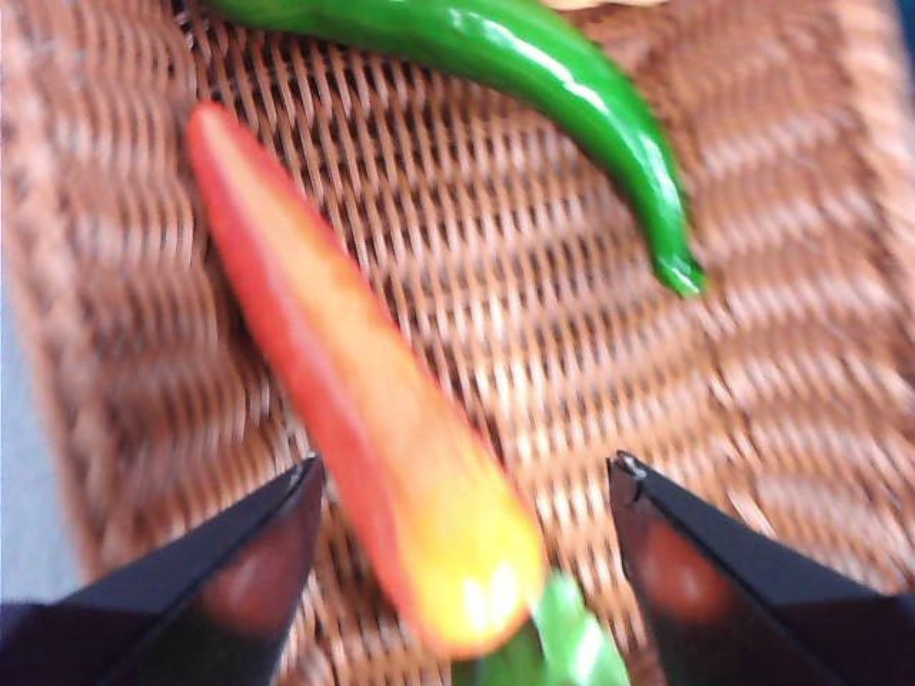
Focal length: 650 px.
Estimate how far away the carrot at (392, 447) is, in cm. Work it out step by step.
Real size ≈ 14.7 cm
Endpoints: (189, 121), (511, 636)
Size in the image = √((511 - 189)² + (636 - 121)²) = 607 px
Distance = focal length · real size / size in the image = 650 · 14.7 / 607 = 15.7 cm
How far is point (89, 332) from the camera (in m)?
0.131
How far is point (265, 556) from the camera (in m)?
0.084
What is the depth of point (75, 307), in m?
0.131
